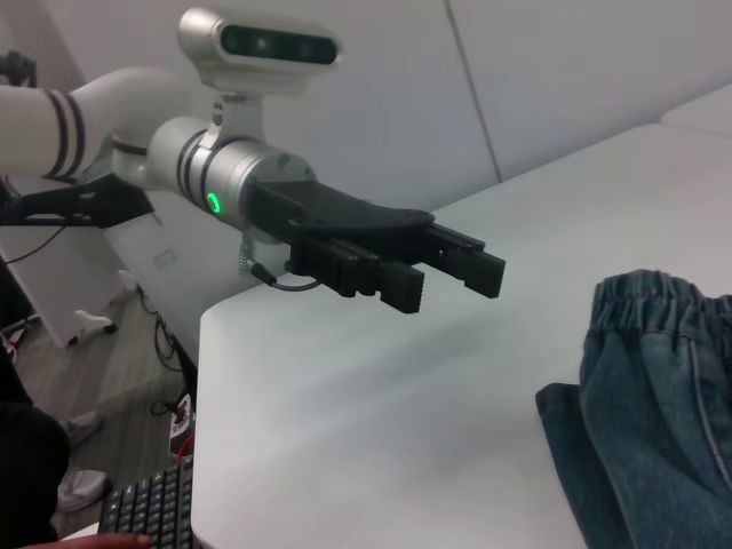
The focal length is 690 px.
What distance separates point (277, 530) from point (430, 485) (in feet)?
0.33

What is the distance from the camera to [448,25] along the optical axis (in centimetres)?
78.7

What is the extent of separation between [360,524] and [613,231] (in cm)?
36.2

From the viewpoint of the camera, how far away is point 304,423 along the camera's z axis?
1.726 ft

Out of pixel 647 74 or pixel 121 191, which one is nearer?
pixel 647 74

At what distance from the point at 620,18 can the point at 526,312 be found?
45.2 centimetres

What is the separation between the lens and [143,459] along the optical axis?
1.83 m

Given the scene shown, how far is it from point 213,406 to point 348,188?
33.9 cm

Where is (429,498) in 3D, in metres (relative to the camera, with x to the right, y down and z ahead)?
(0.033, 0.131, 0.410)

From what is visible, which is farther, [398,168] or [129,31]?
[398,168]

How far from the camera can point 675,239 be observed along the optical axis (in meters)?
0.57

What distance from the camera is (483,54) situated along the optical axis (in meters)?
0.81

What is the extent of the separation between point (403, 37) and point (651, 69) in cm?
30.9

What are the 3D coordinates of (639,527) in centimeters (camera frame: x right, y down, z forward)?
(12.6, 11.8, 32.9)

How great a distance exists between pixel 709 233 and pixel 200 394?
1.491ft

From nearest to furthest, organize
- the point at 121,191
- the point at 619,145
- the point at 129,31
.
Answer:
1. the point at 129,31
2. the point at 619,145
3. the point at 121,191

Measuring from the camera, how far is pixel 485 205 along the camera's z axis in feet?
2.62

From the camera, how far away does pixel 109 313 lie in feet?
9.24

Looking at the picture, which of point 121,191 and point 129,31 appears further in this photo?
point 121,191

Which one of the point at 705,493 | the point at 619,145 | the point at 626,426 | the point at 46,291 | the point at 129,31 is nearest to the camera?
the point at 705,493

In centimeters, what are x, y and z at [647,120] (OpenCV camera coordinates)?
(34.0, -19.3, 86.3)

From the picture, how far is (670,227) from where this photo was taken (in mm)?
596

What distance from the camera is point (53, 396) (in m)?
2.39
